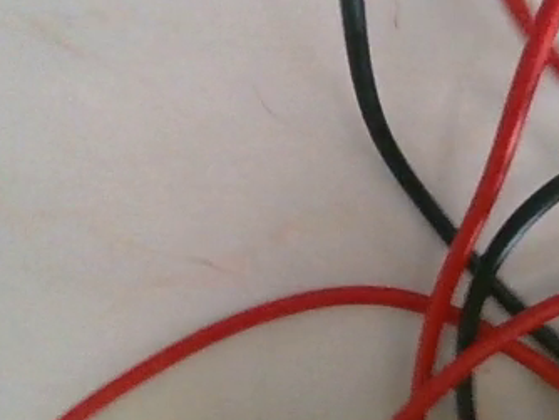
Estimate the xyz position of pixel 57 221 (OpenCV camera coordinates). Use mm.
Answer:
(-39, 2, 118)

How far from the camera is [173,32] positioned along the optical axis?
11.7 centimetres

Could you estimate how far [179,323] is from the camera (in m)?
0.116

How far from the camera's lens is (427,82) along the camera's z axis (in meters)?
0.113

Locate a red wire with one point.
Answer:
[516,122]

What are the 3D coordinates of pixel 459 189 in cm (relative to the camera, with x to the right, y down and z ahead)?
(3.1, -0.3, 11.2)

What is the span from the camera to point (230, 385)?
115 mm

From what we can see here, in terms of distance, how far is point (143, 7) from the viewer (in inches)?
4.63

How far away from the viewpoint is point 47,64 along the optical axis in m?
0.119

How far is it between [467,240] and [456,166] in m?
0.013

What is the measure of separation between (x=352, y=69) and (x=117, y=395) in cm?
7.0

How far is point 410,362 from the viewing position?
112mm

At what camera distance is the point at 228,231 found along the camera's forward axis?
11.5cm

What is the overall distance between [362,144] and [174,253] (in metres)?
0.038

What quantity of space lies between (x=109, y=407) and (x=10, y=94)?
58mm
